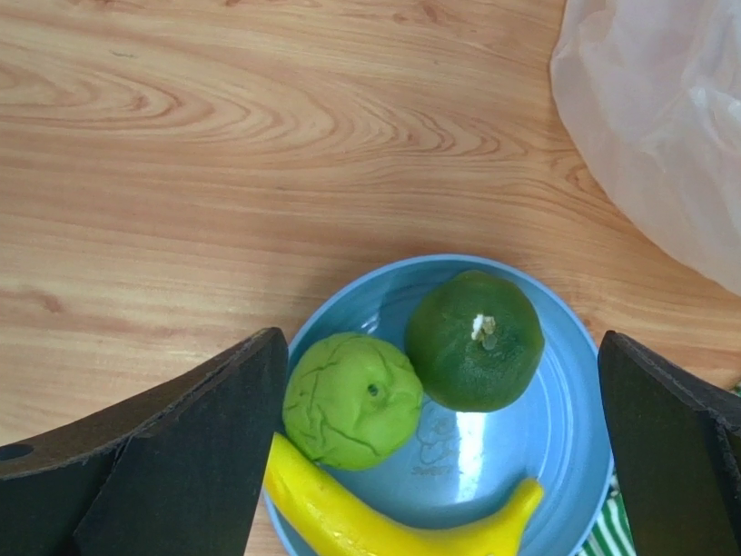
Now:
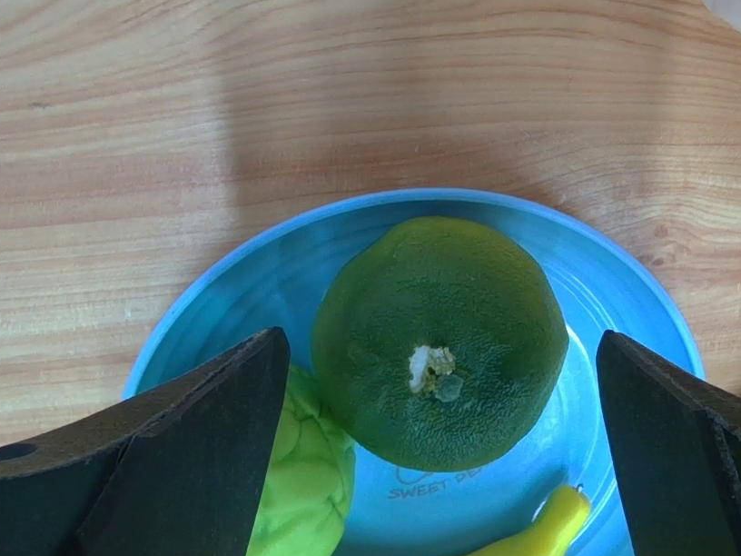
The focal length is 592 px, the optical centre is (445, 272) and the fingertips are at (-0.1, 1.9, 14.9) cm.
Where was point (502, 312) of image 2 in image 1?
[518, 309]
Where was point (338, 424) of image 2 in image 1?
[417, 371]
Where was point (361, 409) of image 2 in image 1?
[443, 346]
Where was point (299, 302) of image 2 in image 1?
[385, 323]
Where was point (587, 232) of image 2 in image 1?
[557, 299]
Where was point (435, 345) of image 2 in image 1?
[487, 315]
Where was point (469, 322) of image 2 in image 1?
[504, 308]
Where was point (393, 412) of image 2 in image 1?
[459, 351]
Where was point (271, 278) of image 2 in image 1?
[379, 300]
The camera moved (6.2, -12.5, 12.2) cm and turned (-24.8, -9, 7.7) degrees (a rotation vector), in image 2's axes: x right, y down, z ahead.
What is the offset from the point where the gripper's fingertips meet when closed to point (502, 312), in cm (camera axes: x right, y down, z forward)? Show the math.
Same point in image 1: (518, 309)
Lens distortion: small
Without the rotation = (518, 309) rotated by (24.8, 9, -7.7) degrees = (612, 20)
Shift in y = 20 − 312 = -292 px
Pixels from centre = 20 − 272 = -252 px
Depth = (focal length × move down − pixels from centre × move ahead) / shift = (592 × (-12.5) − (-252) × 12.2) / (-292) = (-7400 − (-3074.4)) / (-292) = -4325.6 / (-292) = 14.8 cm
Right of the camera = (x − centre x) × depth / focal length = (502 − 445) × 14.8 / 592 = 1.4 cm
Down from the camera = (y − centre y) × depth / focal length = (312 − 272) × 14.8 / 592 = 1.0 cm
Offset = (right, down, depth) − fingertips = (1.4, 1.0, 14.8) − (-0.1, 1.9, 14.9) = (1.5, -0.9, -0.1) cm
If I closed now, would that point be between the fingertips? maybe
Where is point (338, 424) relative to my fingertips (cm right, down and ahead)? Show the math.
Same point in image 1: (417, 371)
Lens distortion: small
Without the rotation = (417, 371) rotated by (24.8, 9, -7.7) degrees = (508, 106)
Shift in y = 106 − 424 = -318 px
Pixels from centre = 106 − 272 = -166 px
Depth = (focal length × move down − pixels from centre × move ahead) / shift = (592 × (-12.5) − (-166) × 12.2) / (-318) = (-7400 − (-2025.2)) / (-318) = -5374.8 / (-318) = 16.9 cm
Right of the camera = (x − centre x) × depth / focal length = (338 − 445) × 16.9 / 592 = -3.1 cm
Down from the camera = (y − centre y) × depth / focal length = (424 − 272) × 16.9 / 592 = 4.3 cm
Offset = (right, down, depth) − fingertips = (-3.1, 4.3, 16.9) − (-0.1, 1.9, 14.9) = (-3.0, 2.4, 2.0) cm
If I closed now, would that point be between the fingertips? no
